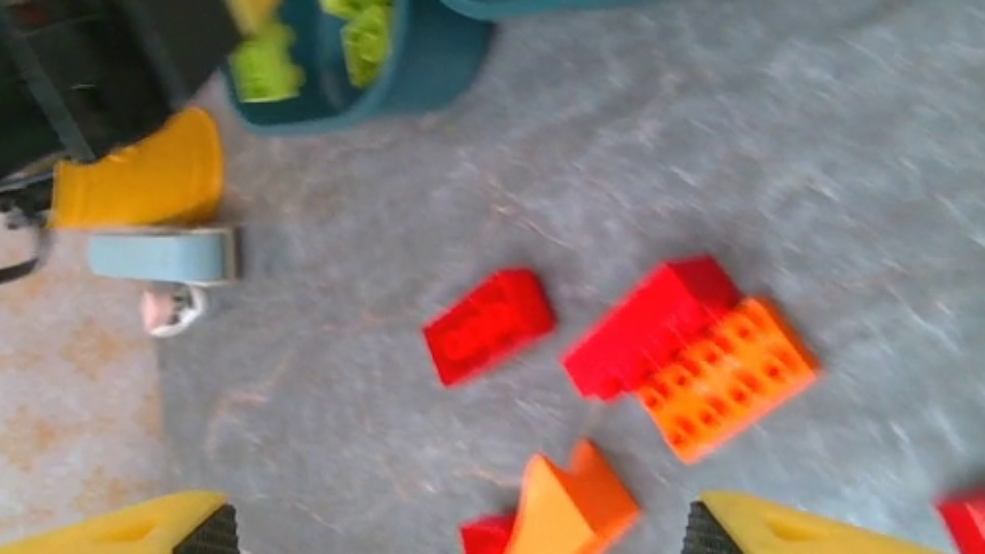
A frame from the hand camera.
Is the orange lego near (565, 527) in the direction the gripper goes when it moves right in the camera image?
Yes
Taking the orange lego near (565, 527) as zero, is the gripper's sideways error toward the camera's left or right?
Left
